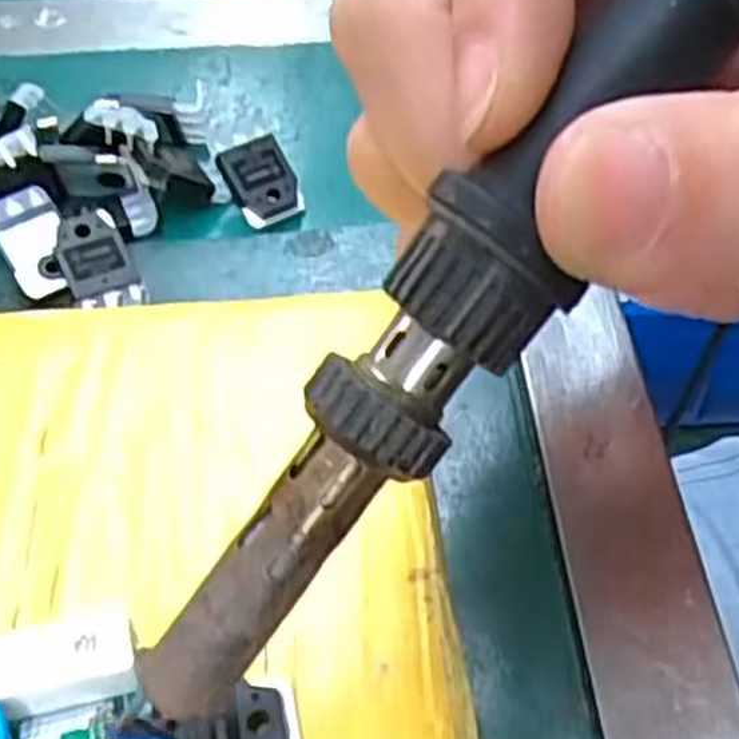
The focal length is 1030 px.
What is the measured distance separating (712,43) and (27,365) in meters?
0.142

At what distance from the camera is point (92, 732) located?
14.5 centimetres

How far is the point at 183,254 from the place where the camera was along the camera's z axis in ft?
0.807

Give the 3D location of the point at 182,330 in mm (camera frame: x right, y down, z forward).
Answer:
(-38, -8, 211)

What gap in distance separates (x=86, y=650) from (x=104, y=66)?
7.66 inches

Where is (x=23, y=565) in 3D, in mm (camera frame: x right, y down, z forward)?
(-58, 33, 174)

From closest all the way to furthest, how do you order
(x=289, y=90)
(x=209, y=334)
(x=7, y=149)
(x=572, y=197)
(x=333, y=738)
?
(x=572, y=197) < (x=333, y=738) < (x=209, y=334) < (x=7, y=149) < (x=289, y=90)

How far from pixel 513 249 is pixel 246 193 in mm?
146

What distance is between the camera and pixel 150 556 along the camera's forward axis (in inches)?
6.81

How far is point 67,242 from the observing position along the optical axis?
233mm

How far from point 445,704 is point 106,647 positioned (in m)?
0.052

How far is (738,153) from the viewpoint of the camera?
0.111m

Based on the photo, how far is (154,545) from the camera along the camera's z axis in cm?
17.4

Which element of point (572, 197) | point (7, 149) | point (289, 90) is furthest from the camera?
point (289, 90)

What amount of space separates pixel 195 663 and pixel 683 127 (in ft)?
0.287

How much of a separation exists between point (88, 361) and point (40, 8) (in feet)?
0.478

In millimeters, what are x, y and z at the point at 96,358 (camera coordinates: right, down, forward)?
(-54, -2, 206)

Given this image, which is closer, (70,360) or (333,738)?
(333,738)

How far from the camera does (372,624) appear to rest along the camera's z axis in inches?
6.47

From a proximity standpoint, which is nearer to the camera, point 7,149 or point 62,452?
point 62,452

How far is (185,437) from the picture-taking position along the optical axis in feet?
0.623

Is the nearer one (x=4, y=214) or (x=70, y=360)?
(x=70, y=360)

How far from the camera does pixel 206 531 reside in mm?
176
